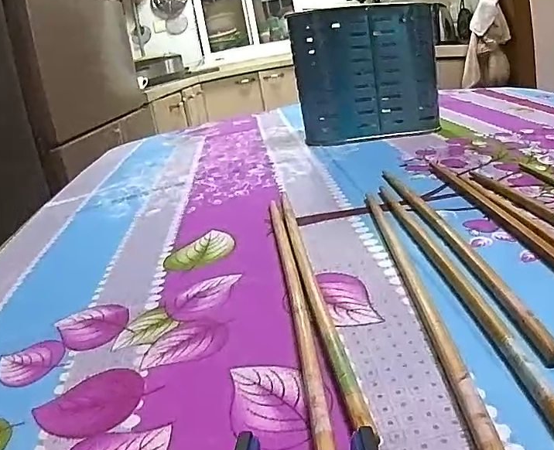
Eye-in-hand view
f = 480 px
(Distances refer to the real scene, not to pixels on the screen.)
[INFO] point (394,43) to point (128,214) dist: 30.2 centimeters.
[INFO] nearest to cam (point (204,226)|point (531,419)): Point (531,419).
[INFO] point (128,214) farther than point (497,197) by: 10.0 centimeters.
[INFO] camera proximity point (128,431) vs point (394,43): Point (128,431).
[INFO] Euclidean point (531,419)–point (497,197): 19.9 centimeters.
